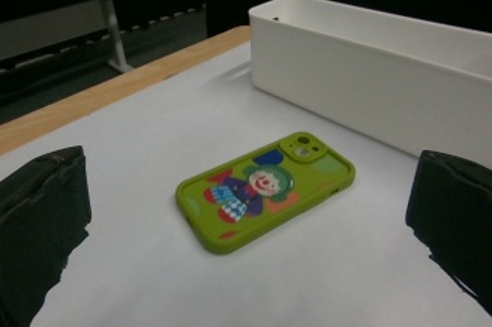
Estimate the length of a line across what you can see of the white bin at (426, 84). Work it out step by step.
True span ≈ 13.2 cm
Edge pixels: (377, 138), (401, 17)
Span in the image = √((401 - 377)² + (138 - 17)²) = 123 px
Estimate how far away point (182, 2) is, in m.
2.490
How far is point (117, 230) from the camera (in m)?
0.255
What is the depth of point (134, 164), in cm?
31.4
